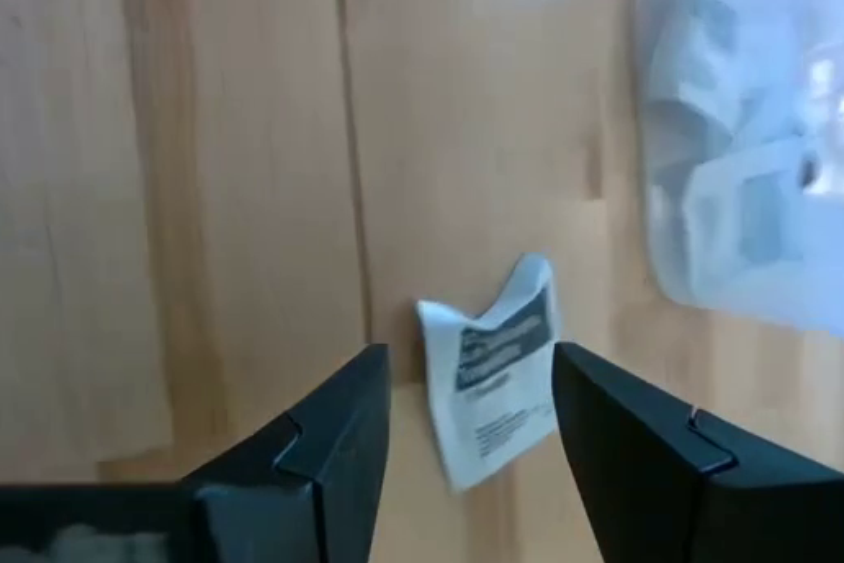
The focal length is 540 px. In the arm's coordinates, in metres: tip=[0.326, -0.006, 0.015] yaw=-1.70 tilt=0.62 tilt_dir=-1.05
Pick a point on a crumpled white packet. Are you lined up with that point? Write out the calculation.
Crumpled white packet: at (488, 375)
Where the gripper would land if it went straight down: (419, 355)
Error right in the image ≈ 0.021 m
Error up in the image ≈ -0.006 m
Image right, in the arm's axes = (cos(yaw), sin(yaw)) = (cos(-1.70), sin(-1.70)) = (-0.129, -0.992)
Image up, in the arm's axes = (-sin(yaw), cos(yaw)) = (0.992, -0.129)
Move = error right × image right + error up × image up = 0.021 × (-0.129, -0.992) + (-0.006) × (0.992, -0.129) = (-0.009, -0.020) m
Goal = tip + move = (0.326, -0.006) + (-0.009, -0.020) = (0.317, -0.026) m
Length of the move = √((-0.009)² + (-0.020)²) = 0.022 m
Lined up (within 0.02 m)? 0.022 ≥ 0.02, so no
